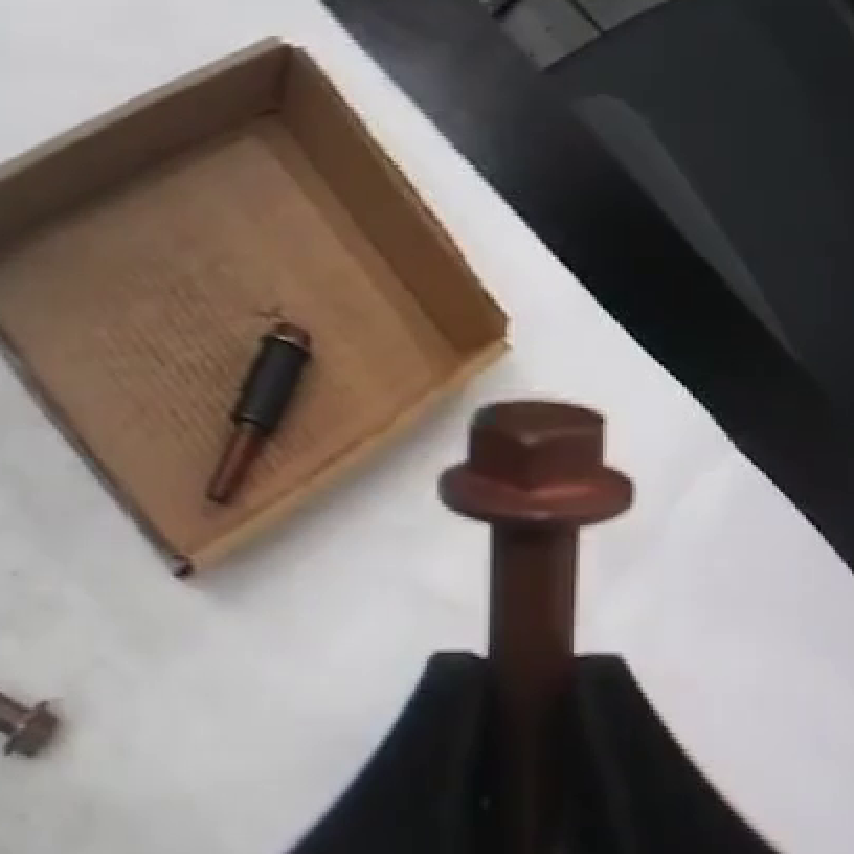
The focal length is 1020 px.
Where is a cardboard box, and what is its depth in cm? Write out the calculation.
Position in the image: (114, 283)
Edge pixels: (100, 118), (350, 468)
Size in the image = sqrt((350 - 100)^2 + (468 - 118)^2) = 430 px
Physical size ≈ 15.2 cm
Depth = focal length * physical size / size in the image = 1020 * 15.2 / 430 = 36.1 cm
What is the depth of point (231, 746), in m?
0.374
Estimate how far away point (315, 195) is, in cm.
43.5
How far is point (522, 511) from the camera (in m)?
0.102
